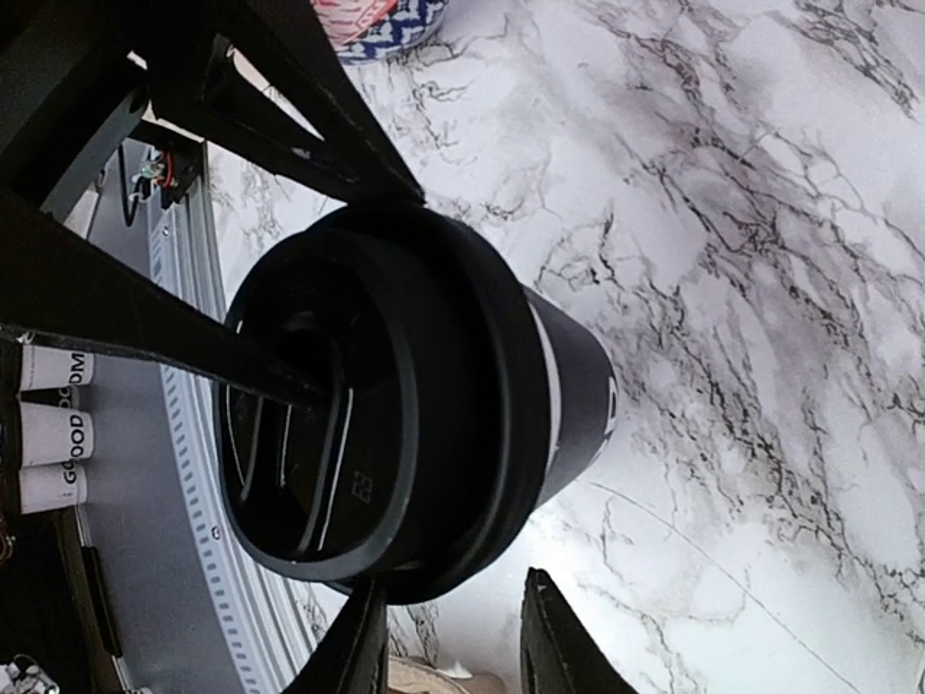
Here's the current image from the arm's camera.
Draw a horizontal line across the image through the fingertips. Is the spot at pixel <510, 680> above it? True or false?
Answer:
false
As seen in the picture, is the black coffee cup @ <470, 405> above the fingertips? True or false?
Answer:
true
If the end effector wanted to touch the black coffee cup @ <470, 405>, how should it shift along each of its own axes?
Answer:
right by 0.2 centimetres, up by 4.3 centimetres, forward by 0.7 centimetres
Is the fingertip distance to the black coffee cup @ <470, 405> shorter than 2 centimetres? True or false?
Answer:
false
